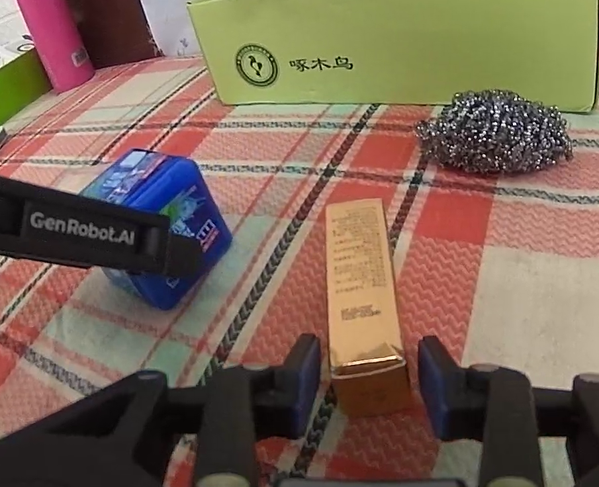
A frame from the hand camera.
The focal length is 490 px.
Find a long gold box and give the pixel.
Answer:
366,300
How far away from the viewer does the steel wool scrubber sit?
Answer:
22 cm.
